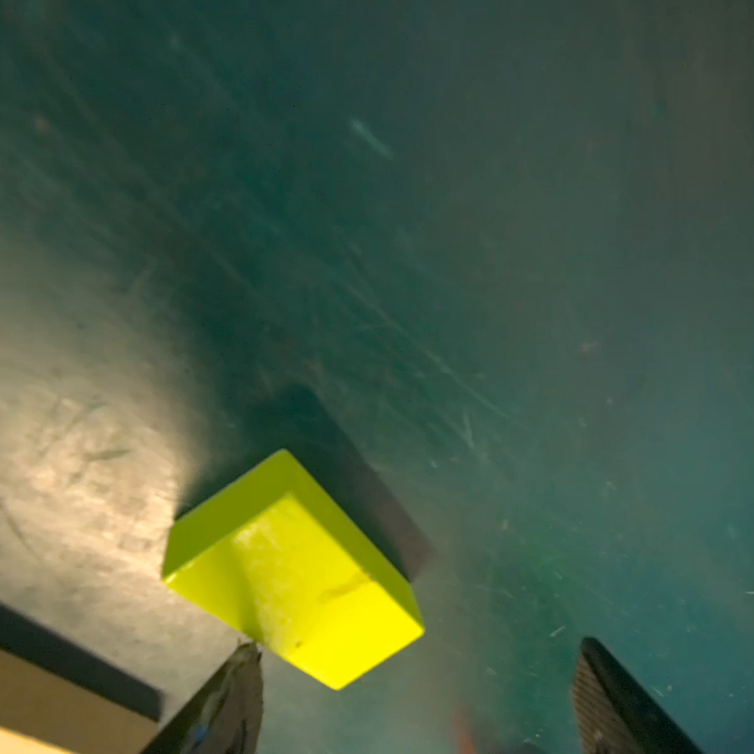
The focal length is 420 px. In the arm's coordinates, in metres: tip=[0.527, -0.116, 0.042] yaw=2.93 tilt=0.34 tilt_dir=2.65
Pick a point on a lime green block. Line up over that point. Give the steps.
Lime green block: pixel (272, 561)
Spot straight below the gripper: (407, 588)
Error right in the image ≈ -0.028 m
Error up in the image ≈ 0.024 m
Image right, in the arm's axes = (cos(yaw), sin(yaw)) = (cos(2.93), sin(2.93)) = (-0.978, 0.210)
Image up, in the arm's axes = (-sin(yaw), cos(yaw)) = (-0.210, -0.978)
Move = error right × image right + error up × image up = -0.028 × (-0.978, 0.210) + 0.024 × (-0.210, -0.978) = (0.022, -0.029) m
Target = tip + move = (0.527, -0.116) + (0.022, -0.029) = (0.549, -0.145) m
Length of the move = √(0.022² + (-0.029)²) = 0.036 m
Lined up already (within 0.02 m)? 0.036 ≥ 0.02, so no
